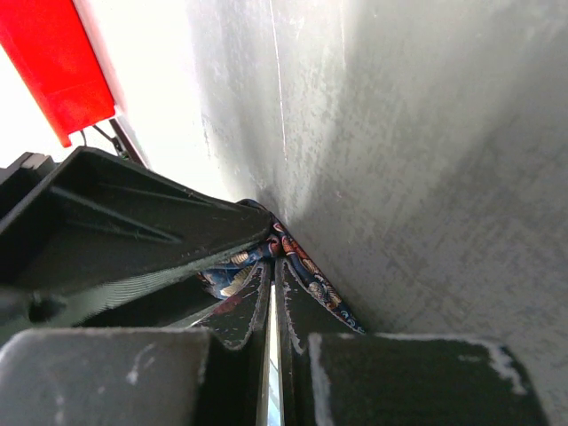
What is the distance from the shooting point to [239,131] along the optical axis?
13.5 cm

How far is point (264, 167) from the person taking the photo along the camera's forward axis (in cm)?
12.9

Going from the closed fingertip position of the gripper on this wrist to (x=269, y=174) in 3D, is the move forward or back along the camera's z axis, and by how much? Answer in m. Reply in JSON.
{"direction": "back", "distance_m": 0.020}

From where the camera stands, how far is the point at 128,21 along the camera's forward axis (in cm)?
20.3

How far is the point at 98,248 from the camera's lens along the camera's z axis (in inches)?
4.69

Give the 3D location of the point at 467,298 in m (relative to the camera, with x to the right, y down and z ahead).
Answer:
(0.038, 0.017, 0.071)

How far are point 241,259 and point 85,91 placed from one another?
0.380 metres

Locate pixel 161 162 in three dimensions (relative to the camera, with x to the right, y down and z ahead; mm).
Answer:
(-119, -52, 338)

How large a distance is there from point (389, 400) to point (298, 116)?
0.077 meters

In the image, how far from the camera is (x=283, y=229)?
0.139 meters

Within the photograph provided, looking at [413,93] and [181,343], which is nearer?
[181,343]

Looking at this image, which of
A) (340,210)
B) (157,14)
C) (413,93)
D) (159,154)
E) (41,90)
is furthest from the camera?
(41,90)

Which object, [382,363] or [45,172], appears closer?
[382,363]

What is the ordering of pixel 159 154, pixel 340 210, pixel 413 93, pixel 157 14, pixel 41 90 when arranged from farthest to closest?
pixel 41 90, pixel 159 154, pixel 157 14, pixel 340 210, pixel 413 93

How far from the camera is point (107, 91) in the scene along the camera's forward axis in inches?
16.57

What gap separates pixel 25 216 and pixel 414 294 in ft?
0.394

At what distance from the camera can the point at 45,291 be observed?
0.329 ft

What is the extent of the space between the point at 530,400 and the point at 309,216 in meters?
0.089

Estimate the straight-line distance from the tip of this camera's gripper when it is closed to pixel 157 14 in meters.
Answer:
0.122

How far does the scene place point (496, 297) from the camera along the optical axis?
65mm

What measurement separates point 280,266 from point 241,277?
21 millimetres

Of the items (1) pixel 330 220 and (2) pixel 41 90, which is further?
(2) pixel 41 90

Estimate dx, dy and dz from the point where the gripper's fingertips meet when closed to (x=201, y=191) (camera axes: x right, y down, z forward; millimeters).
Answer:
(-52, -37, 90)

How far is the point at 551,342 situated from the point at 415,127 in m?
0.044

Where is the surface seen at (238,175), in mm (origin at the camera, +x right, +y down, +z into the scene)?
(-21, -19, 160)

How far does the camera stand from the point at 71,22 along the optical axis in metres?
0.361

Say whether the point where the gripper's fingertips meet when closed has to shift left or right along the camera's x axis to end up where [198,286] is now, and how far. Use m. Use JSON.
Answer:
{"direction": "left", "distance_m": 0.032}
